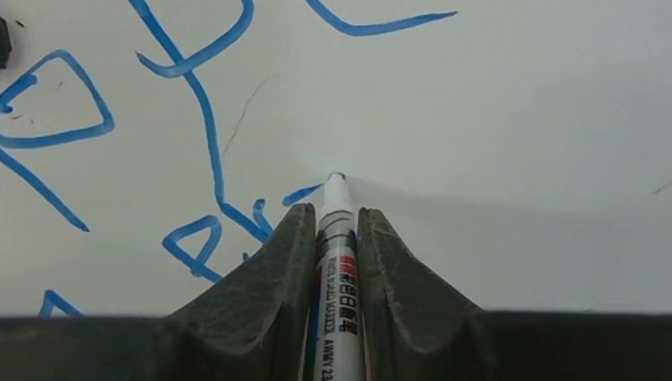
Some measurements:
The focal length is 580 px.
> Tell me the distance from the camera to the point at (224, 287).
approximately 9.3 cm
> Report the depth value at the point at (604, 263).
approximately 22.2 cm
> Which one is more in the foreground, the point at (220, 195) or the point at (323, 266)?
the point at (323, 266)
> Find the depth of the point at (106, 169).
approximately 17.8 cm
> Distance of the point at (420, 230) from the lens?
approximately 20.4 cm
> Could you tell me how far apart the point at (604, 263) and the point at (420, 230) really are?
approximately 7.6 cm
